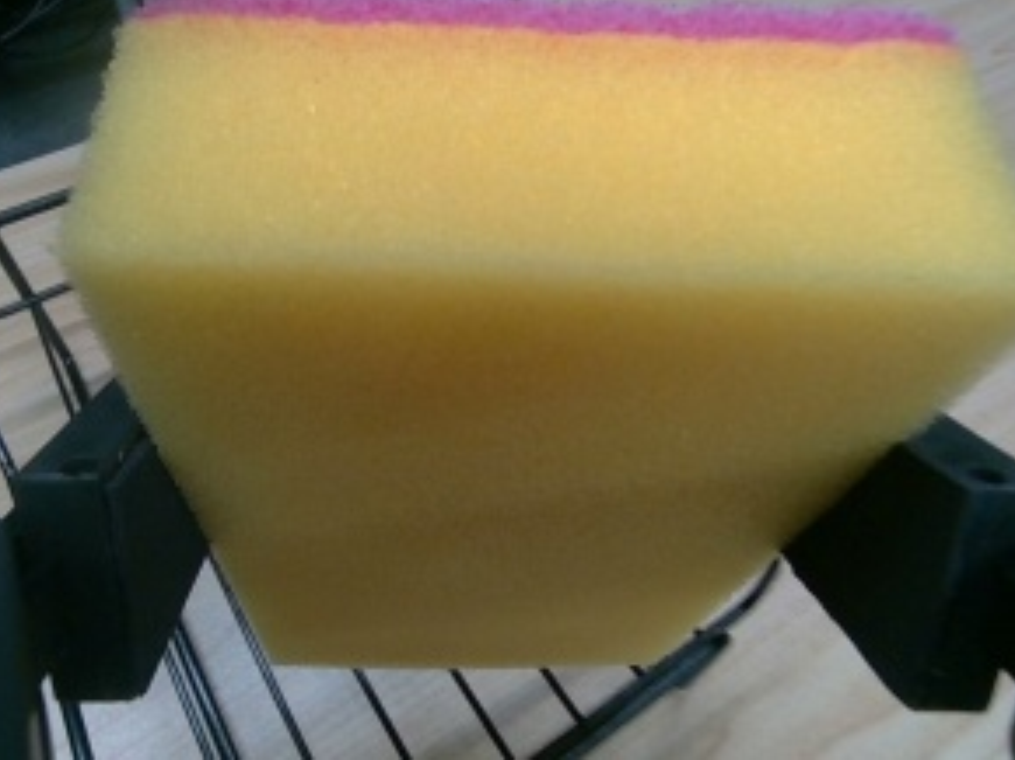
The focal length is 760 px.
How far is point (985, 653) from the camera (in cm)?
6.9
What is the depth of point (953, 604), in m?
0.067
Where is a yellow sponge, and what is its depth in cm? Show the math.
Location: (547, 341)
Endpoints: (93, 320), (1006, 347)
Span in pixels = √((1006 − 93)² + (347 − 320)²) = 913 px
Actual span ≈ 6.1 cm
Distance from the camera = focal length × actual span / span in pixels = 760 × 6.1 / 913 = 5.1 cm
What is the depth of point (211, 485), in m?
0.070
